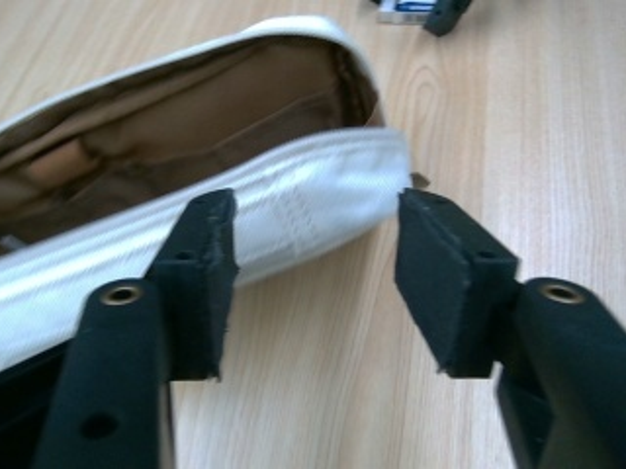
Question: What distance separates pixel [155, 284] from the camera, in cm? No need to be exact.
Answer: 8

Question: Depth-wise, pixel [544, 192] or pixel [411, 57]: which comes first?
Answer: pixel [544, 192]

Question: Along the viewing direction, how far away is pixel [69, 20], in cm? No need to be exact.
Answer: 37

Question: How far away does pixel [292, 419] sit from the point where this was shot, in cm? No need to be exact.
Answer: 20

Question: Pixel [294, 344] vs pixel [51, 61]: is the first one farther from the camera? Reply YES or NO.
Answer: NO

